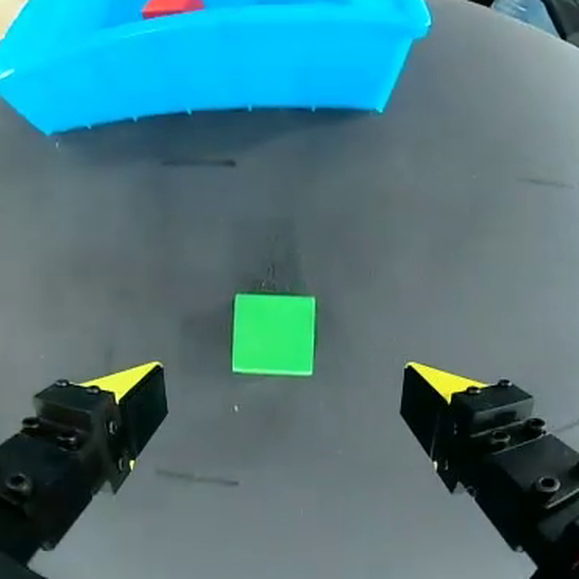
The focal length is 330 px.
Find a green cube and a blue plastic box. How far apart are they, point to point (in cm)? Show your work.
Green cube: pixel (273, 325), depth ≈ 11.5 cm
Blue plastic box: pixel (311, 21), depth ≈ 10.2 cm
Difference in the image plane ≈ 11.4 cm
Depth difference = 11.5 − 10.2 = 1.3 cm
Straight-line distance = √(difference in the image plane² + depth difference²) = √(11.4² + 1.3²) = 11.5 cm
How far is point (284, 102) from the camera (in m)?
0.160
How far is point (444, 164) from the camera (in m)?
0.159
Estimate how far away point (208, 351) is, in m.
0.138
